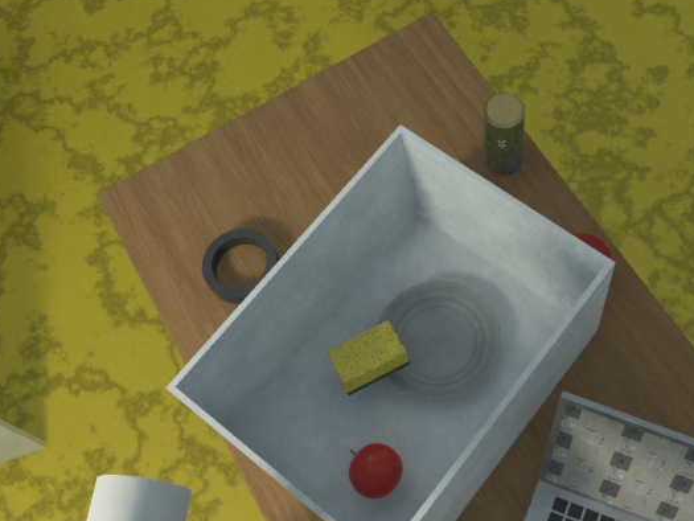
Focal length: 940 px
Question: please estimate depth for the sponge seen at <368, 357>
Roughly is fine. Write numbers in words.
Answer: one hundred sixteen centimetres

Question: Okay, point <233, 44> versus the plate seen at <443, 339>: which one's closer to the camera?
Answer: the plate seen at <443, 339>

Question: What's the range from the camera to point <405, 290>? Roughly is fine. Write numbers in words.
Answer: one hundred twenty-five centimetres

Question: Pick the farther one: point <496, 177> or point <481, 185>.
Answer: point <496, 177>

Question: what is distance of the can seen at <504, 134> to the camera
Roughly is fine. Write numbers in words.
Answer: one hundred nineteen centimetres

